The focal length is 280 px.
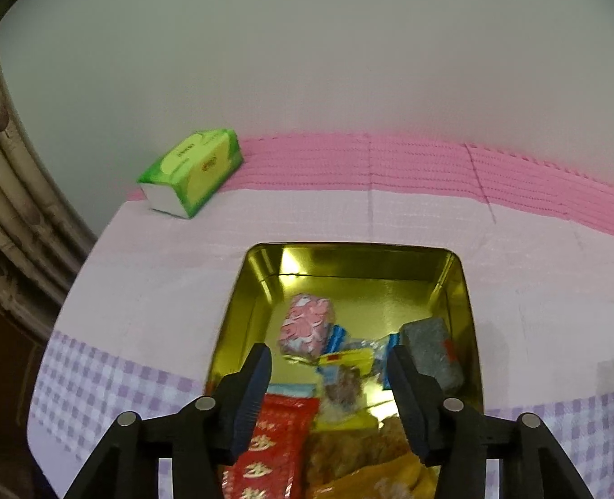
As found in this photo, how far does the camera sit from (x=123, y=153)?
0.519 metres

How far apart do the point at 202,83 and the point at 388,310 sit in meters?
0.450

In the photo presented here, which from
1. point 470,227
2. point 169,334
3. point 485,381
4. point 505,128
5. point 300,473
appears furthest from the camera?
point 505,128

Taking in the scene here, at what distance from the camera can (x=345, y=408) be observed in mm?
159

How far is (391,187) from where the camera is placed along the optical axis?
330 millimetres

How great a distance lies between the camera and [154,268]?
29.9 cm

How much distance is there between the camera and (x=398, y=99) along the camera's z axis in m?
0.363

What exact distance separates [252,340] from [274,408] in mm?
71

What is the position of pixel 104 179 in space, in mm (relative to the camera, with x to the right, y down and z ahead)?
(-548, -203, 588)

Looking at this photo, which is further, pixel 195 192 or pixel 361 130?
pixel 361 130

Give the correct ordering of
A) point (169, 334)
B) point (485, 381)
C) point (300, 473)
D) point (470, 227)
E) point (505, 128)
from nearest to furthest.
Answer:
point (300, 473), point (485, 381), point (169, 334), point (470, 227), point (505, 128)

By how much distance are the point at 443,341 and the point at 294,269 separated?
14.2 centimetres

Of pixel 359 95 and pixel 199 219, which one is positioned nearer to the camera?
pixel 199 219

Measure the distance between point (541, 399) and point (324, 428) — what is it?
18.8 centimetres

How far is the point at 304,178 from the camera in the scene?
1.192ft

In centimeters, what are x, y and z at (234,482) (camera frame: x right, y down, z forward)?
(-5.1, 14.8, 12.8)

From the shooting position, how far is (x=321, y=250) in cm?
22.5

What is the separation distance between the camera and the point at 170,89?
15.65 inches

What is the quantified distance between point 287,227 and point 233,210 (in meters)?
0.083

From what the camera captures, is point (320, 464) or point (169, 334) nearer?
point (320, 464)

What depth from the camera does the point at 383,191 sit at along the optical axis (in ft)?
1.076

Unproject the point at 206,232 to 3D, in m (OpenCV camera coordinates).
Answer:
(-0.123, -0.022, 0.324)

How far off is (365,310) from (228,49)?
42.4 cm
